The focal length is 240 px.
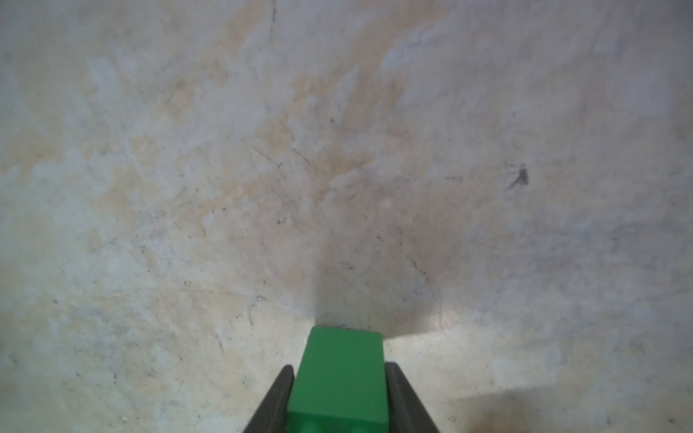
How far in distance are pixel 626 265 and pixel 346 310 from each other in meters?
0.101

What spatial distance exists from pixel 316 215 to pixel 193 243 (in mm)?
61

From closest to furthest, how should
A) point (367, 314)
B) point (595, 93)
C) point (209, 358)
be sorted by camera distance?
point (595, 93)
point (367, 314)
point (209, 358)

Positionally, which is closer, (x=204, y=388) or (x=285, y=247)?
(x=285, y=247)

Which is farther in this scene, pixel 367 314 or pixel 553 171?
pixel 367 314

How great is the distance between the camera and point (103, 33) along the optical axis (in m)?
0.093

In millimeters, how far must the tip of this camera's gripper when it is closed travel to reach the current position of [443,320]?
44

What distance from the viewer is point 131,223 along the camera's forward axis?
115 millimetres

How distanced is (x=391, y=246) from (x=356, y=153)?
3.6 centimetres

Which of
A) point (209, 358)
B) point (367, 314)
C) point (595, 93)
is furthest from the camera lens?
point (209, 358)

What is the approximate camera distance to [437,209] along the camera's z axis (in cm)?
8.9

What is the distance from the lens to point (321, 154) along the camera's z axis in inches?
3.58

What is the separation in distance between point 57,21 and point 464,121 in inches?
6.24

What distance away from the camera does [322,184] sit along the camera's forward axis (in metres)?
0.094

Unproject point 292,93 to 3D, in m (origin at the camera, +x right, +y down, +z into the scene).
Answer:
(-0.018, -0.046, 0.087)

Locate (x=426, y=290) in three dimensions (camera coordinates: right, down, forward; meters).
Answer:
(0.034, 0.023, 0.098)

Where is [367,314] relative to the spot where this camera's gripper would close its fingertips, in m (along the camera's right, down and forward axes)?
(0.010, -0.016, 0.010)

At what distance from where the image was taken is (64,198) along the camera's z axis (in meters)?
0.119

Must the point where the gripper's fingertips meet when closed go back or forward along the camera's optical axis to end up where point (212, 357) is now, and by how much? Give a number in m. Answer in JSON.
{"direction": "forward", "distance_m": 0.034}

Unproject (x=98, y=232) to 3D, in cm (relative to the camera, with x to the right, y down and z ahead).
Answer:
(-12.2, 0.1, 12.1)

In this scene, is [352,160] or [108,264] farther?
[108,264]

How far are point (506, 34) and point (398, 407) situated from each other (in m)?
0.108

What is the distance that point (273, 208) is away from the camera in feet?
0.329

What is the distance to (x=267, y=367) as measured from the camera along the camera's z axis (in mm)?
124

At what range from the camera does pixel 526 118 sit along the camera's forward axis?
0.077 metres

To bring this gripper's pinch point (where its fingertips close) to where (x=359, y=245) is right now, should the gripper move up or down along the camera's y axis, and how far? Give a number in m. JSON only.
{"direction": "up", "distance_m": 0.045}

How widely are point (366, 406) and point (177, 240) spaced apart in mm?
104
